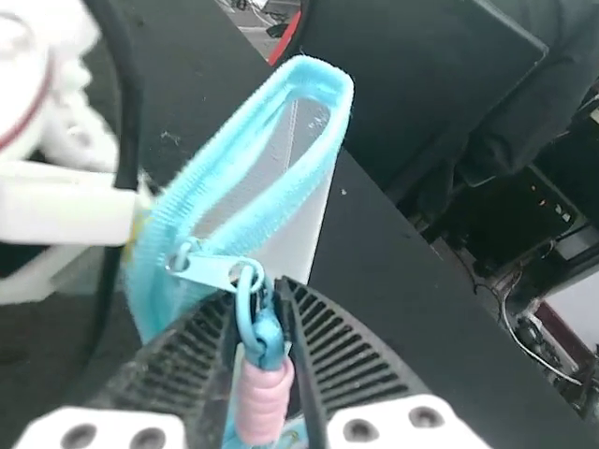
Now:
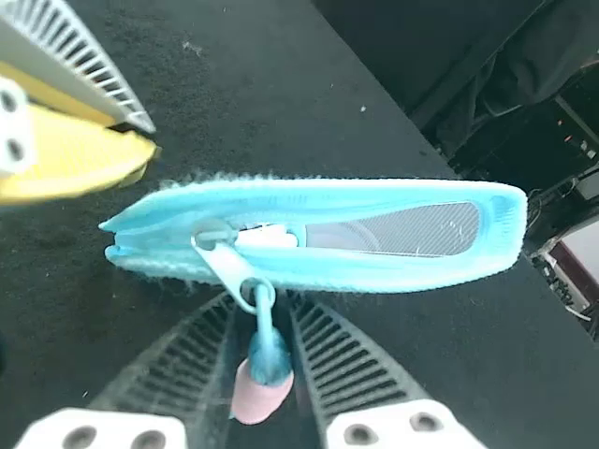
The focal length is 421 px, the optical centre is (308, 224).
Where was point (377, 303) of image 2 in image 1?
hidden
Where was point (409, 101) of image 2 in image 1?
[389, 173]
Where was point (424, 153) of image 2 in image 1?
[408, 236]
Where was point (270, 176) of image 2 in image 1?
hidden
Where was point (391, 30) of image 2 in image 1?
[369, 108]
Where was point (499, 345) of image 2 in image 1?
out of view
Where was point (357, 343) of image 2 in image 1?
on the gripper
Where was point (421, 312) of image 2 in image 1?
hidden
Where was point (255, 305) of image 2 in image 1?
moved
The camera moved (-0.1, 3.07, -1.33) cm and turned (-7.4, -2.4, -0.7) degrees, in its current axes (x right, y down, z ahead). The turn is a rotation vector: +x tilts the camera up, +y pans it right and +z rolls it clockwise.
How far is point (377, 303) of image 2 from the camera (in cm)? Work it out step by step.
Same point in image 1: hidden, so can't triangulate
Depth by eye ≈ 32.9 cm
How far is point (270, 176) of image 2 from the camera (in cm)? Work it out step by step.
Same point in image 1: hidden, so can't triangulate
Depth by eye ≈ 33.9 cm
